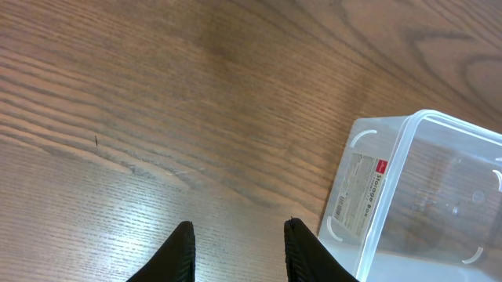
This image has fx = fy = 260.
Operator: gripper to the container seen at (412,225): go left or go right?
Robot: right
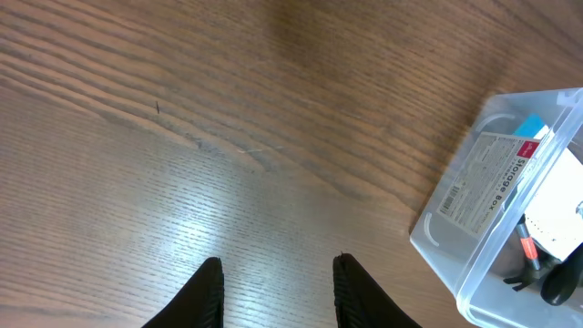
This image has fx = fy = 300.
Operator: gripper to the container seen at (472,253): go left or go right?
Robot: right
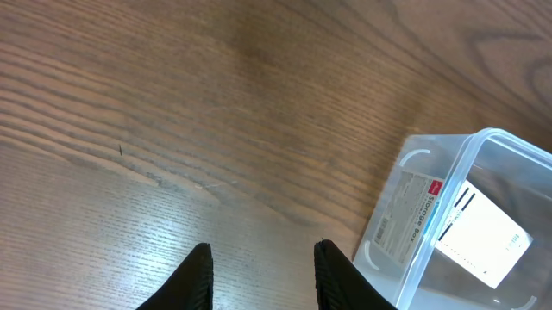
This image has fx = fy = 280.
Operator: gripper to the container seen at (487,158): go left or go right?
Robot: right
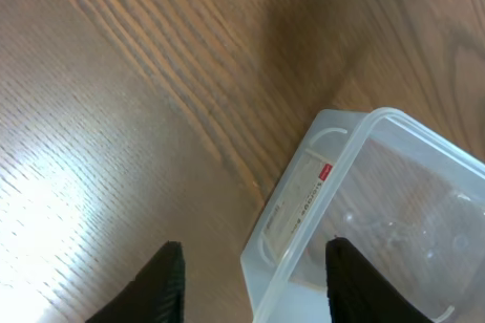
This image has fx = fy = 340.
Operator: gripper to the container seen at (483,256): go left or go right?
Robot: right
